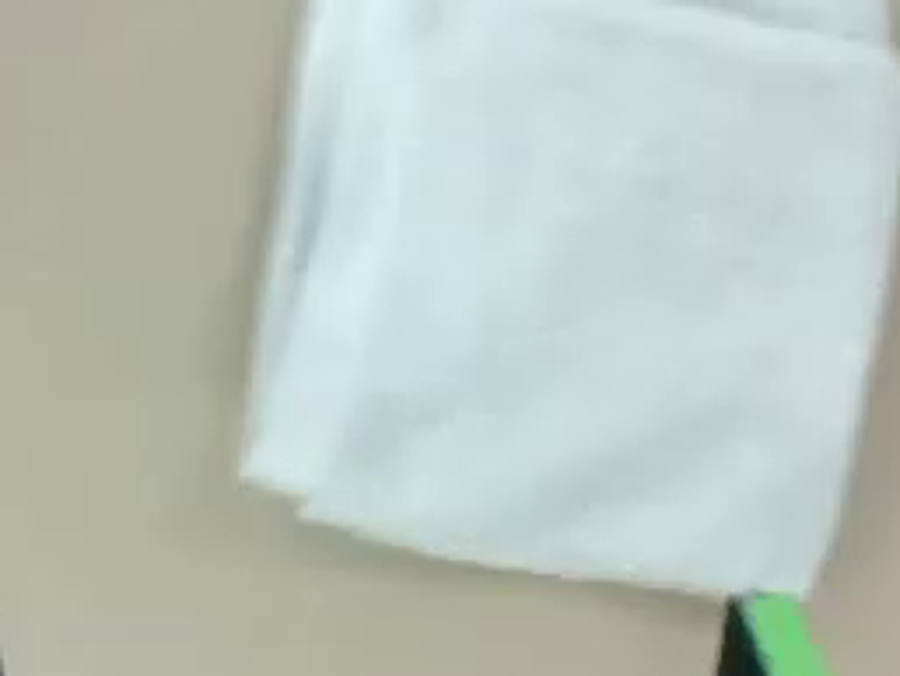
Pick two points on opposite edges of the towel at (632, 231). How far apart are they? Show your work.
Actual size ~ 18.5 cm
Opposite edges: (284, 170), (887, 277)
Size in pixels = sqrt((887 - 284)**2 + (277 - 170)**2) = 612 px
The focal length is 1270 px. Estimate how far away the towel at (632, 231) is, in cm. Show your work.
Distance from the camera = focal length * actual size / size in pixels = 1270 * 18.5 / 612 = 38.4 cm
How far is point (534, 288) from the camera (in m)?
0.364
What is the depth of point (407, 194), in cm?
36.4
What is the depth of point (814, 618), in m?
0.379
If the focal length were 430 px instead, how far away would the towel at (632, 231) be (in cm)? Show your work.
Distance from the camera = focal length * actual size / size in pixels = 430 * 18.5 / 612 = 13.0 cm
